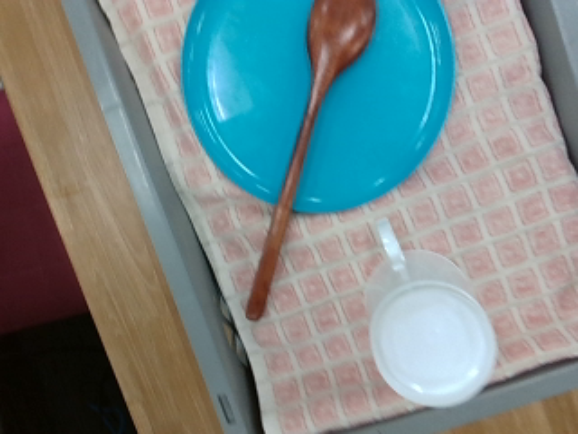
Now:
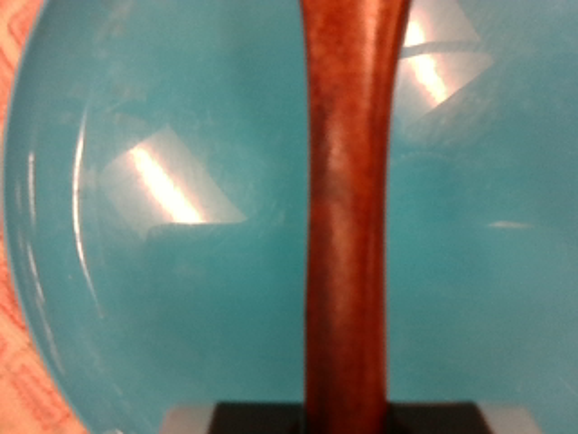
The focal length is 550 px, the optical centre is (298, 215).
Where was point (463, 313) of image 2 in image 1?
[335, 127]
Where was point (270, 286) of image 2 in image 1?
[270, 97]
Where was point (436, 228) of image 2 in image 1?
[334, 93]
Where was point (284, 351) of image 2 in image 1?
[269, 122]
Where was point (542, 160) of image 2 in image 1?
[378, 80]
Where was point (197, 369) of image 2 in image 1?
[237, 120]
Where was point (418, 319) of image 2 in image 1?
[319, 124]
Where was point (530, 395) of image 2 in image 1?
[349, 162]
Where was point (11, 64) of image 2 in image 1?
out of view
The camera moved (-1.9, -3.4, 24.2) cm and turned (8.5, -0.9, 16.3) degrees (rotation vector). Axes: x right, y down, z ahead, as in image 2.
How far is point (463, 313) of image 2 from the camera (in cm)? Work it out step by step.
In image 1: (335, 127)
Lens distortion: small
Corrected for the turn = (335, 127) rotated by (-8.5, 0.9, -16.3) degrees = (329, 200)
Parallax in x = 329 − 463 = -134 px
Pixels from centre = 329 − 298 = 31 px
Depth = (focal length × move right − pixels from centre × move ahead) / parallax = (550 × (-1.9) − 31 × 24.2) / (-134) = (-1045 − 750.2) / (-134) = -1795.2 / (-134) = 13.4 cm
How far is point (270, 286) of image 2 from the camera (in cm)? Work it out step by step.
In image 1: (270, 97)
Lens distortion: small
Corrected for the turn = (270, 97) rotated by (-8.5, 0.9, -16.3) degrees = (259, 190)
Parallax in y = 190 − 286 = -96 px
Pixels from centre = 190 − 215 = -25 px
Depth = (focal length × move down − pixels from centre × move ahead) / parallax = (550 × (-3.4) − (-25) × 24.2) / (-96) = (-1870 − (-605)) / (-96) = -1265 / (-96) = 13.2 cm
